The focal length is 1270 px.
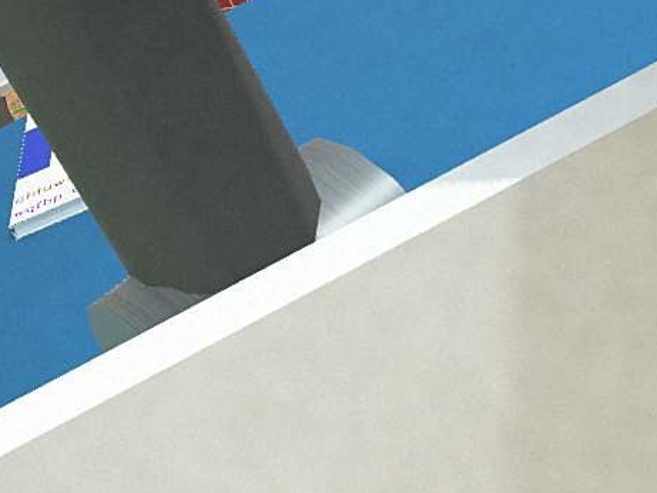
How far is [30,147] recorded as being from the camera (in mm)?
1074

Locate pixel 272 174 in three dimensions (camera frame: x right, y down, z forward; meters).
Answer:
(-0.021, -0.027, 0.473)

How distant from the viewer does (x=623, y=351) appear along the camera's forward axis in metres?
0.36

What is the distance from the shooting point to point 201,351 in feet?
1.05

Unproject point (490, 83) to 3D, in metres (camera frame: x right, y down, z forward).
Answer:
(0.113, -0.113, 0.888)

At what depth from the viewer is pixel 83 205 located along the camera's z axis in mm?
967

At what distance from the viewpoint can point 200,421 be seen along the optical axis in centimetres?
33.1

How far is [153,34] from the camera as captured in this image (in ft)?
1.43

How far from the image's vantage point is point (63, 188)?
38.69 inches

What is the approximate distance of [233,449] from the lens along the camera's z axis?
0.34 m

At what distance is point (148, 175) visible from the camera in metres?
0.45
